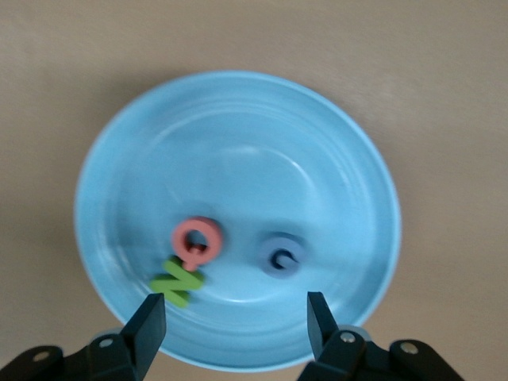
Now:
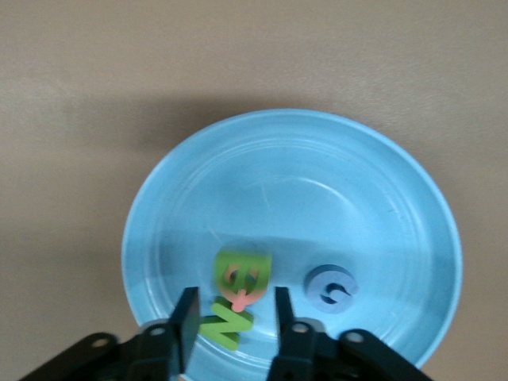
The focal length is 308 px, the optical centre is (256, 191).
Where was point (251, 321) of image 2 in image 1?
[201, 280]
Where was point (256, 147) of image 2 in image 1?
[219, 110]
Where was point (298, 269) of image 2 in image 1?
[251, 234]
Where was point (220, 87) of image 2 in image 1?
[188, 46]
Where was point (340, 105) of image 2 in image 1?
[304, 77]
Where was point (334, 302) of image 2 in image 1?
[282, 267]
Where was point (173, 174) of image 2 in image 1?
[133, 128]
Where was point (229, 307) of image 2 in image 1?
[182, 266]
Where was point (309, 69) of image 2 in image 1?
[278, 38]
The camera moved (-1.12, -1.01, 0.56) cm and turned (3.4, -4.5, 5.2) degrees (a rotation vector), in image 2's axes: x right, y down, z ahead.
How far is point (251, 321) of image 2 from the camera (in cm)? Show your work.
Match in image 1: (201, 280)
Lens distortion: small
Without the rotation = (201, 280) rotated by (-3.4, 4.5, -5.2) degrees = (234, 303)
Shift in y = 303 - 321 = -18 px
Pixels from centre = 303 - 191 = 112 px
Depth = (focal length * move down - pixels from centre * move ahead) / shift = (308 * (-1.01) - 112 * 0.56) / (-18) = (-311.08 - 62.72) / (-18) = -373.8 / (-18) = 20.8 cm
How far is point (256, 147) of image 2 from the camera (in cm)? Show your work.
Match in image 1: (219, 110)
Lens distortion: small
Without the rotation = (219, 110) rotated by (-3.4, 4.5, -5.2) degrees = (237, 132)
Shift in x = 237 - 256 = -19 px
Pixels from centre = 237 - 256 = -19 px
Depth = (focal length * move right - pixels from centre * move ahead) / shift = (308 * (-1.12) - (-19) * 0.56) / (-19) = (-344.96 - (-10.64)) / (-19) = -334.32 / (-19) = 17.6 cm
